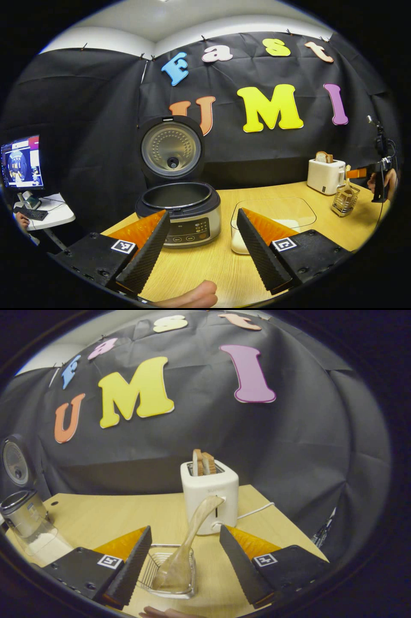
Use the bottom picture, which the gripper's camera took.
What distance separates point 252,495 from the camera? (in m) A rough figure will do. 0.48 m
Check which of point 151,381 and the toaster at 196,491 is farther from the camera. point 151,381
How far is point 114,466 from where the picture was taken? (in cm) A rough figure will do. 51 cm
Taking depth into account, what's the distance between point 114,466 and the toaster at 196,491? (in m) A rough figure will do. 0.44 m
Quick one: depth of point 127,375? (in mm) 431 mm
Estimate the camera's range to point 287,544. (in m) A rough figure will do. 0.23 m
